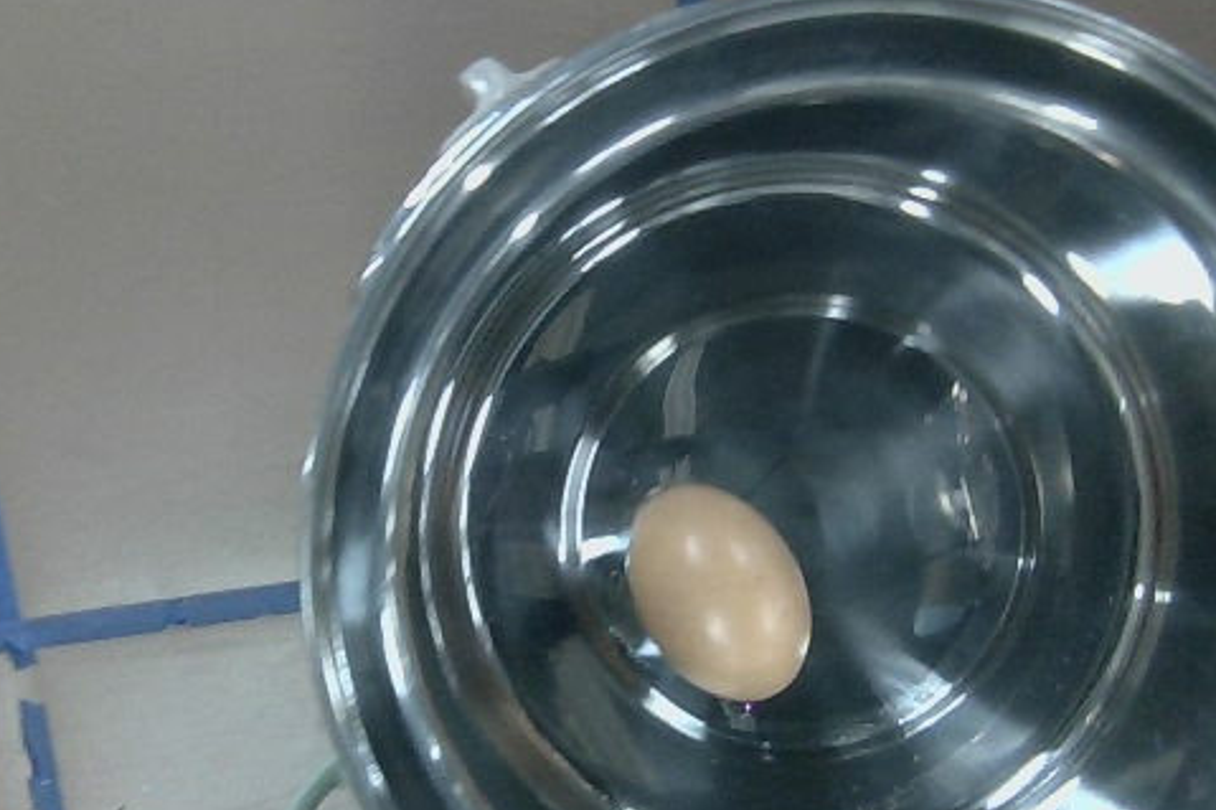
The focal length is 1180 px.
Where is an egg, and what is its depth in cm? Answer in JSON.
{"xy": [717, 585], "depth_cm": 31.4}
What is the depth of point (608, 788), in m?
0.32
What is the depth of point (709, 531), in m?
0.32
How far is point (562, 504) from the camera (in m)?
0.33
